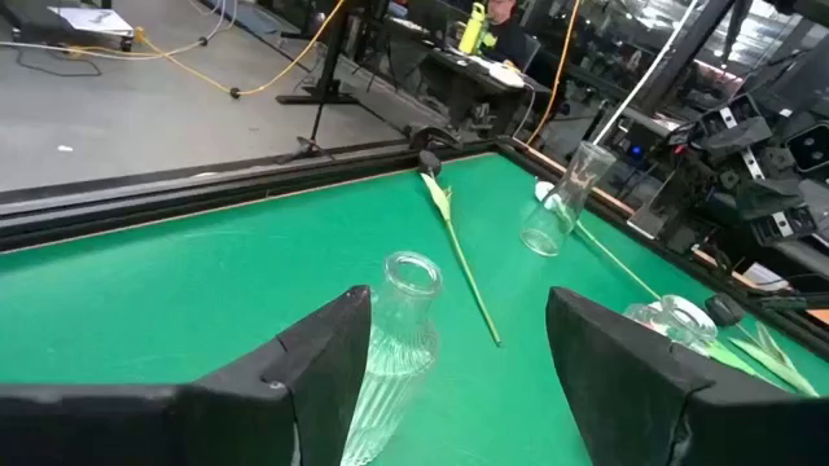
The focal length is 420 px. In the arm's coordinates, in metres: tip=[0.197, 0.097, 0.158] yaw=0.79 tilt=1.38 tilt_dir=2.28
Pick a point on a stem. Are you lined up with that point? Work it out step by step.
Stem: pixel (470, 278)
Going straight down, the gripper lands: below the picture
Error right in the picture ≈ 0.110 m
Error up in the picture ≈ 0.261 m
Picture right, in the arm's axes = (cos(yaw), sin(yaw)) = (cos(0.79), sin(0.79)) = (0.704, 0.710)
Picture up, in the arm's axes = (-sin(yaw), cos(yaw)) = (-0.710, 0.704)
Move = error right × picture right + error up × picture up = 0.110 × (0.704, 0.710) + 0.261 × (-0.710, 0.704) = (-0.108, 0.262) m
Goal = tip + move = (0.197, 0.097) + (-0.108, 0.262) = (0.089, 0.359) m
Distance to move = √((-0.108)² + 0.262²) = 0.283 m
Lined up (within 0.02 m)? 0.283 ≥ 0.02, so no
